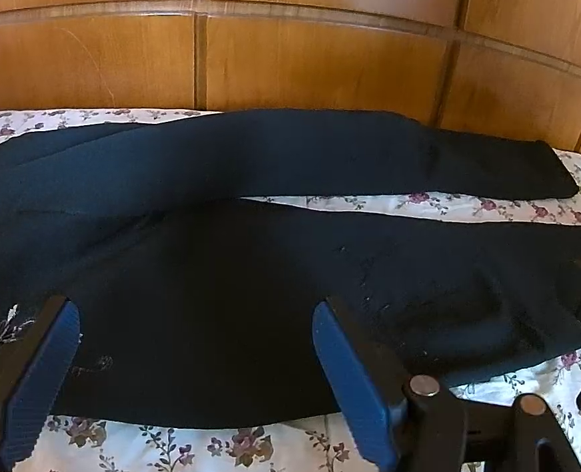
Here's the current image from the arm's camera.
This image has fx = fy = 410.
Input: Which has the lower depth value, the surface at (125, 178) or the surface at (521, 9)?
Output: The surface at (125, 178).
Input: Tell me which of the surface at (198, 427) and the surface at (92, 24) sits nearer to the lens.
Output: The surface at (198, 427).
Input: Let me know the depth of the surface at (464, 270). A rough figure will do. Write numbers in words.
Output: Thirteen inches.
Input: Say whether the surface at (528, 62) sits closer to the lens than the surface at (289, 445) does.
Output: No.
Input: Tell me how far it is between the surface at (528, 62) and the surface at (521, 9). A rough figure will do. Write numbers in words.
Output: Four inches.
